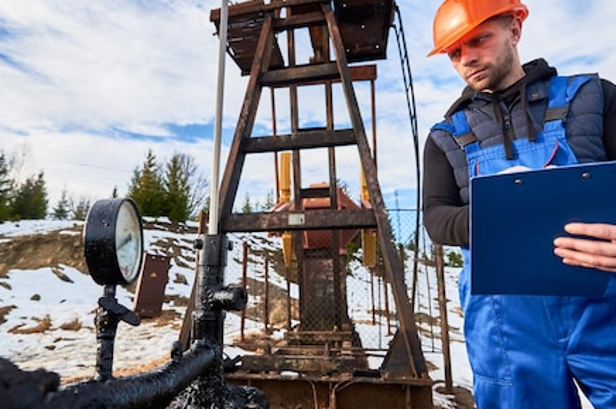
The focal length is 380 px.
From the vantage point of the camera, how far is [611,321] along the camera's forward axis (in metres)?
1.73

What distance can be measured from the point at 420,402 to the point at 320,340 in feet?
6.51

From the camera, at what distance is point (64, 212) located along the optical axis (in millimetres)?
45050

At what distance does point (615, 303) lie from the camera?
67.5 inches

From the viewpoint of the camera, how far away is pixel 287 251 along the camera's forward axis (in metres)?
6.59

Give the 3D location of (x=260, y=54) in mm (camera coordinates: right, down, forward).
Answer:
(-563, -1778, 4397)

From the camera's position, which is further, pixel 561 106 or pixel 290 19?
pixel 290 19

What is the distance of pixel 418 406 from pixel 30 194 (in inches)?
1585

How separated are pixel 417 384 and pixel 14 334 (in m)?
9.98

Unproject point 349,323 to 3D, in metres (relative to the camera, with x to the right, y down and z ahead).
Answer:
(0.66, 1.90, 6.11)

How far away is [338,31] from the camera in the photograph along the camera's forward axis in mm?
4308

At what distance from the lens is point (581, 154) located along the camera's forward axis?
1.87 meters

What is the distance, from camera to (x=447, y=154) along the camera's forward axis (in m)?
2.23

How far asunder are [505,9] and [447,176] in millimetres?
946

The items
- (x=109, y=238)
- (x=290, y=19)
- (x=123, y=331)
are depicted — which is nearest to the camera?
(x=109, y=238)

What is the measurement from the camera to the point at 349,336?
18.1ft

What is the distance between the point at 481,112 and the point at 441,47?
0.44 m

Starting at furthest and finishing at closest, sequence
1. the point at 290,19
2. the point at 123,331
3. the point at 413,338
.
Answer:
the point at 123,331, the point at 290,19, the point at 413,338

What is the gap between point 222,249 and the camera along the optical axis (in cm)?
167

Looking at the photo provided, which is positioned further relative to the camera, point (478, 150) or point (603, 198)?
point (478, 150)

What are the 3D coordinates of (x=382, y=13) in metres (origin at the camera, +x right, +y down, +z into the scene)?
(0.90, -2.32, 4.53)

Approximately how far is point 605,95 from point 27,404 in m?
2.53

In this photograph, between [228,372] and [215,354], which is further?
[228,372]
